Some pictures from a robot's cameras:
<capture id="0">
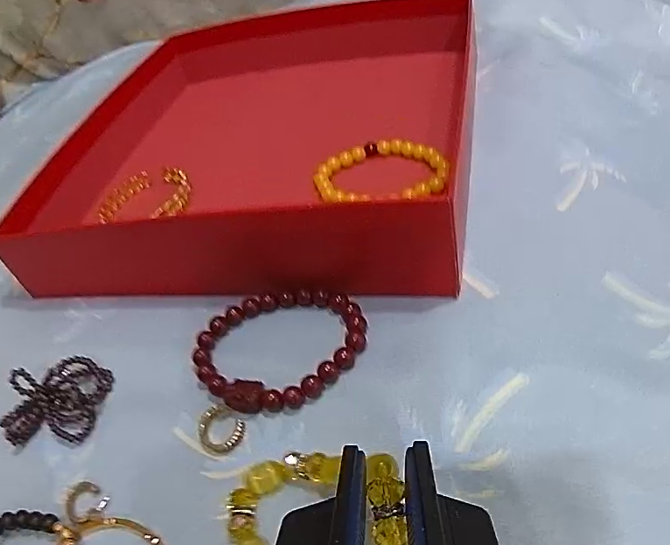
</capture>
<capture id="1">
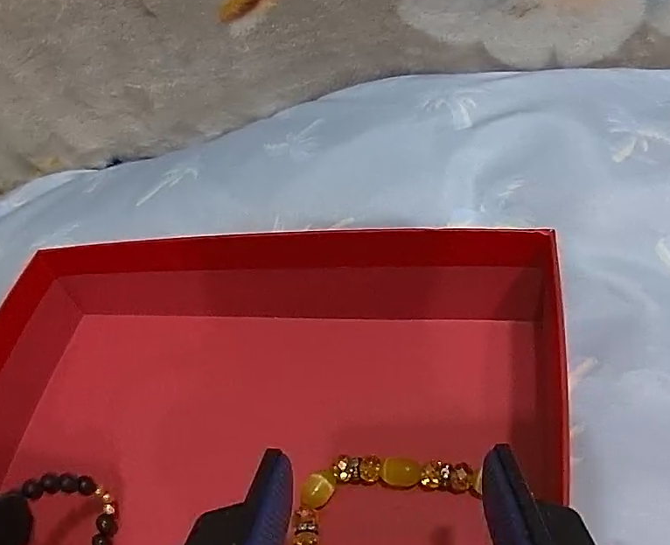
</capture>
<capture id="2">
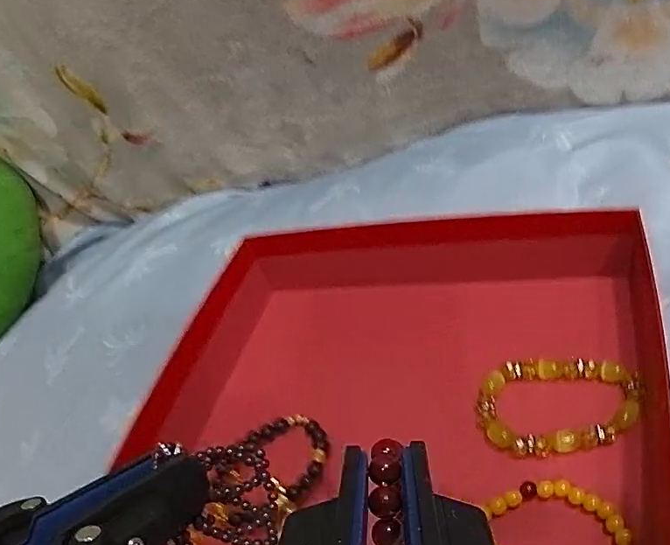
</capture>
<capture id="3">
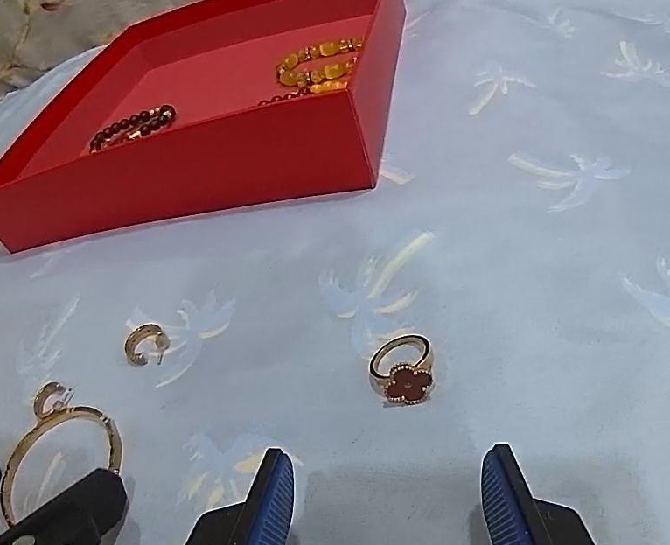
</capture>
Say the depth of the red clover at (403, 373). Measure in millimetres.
about 163 millimetres
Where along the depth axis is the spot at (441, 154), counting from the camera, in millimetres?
about 241 millimetres
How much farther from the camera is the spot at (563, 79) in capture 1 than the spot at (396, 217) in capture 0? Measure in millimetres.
103 millimetres
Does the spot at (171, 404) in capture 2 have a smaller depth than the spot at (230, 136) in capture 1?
yes
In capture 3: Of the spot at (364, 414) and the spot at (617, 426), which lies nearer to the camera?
the spot at (617, 426)
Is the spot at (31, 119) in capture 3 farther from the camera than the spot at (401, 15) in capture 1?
yes
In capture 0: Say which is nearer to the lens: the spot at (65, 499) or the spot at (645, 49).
the spot at (65, 499)
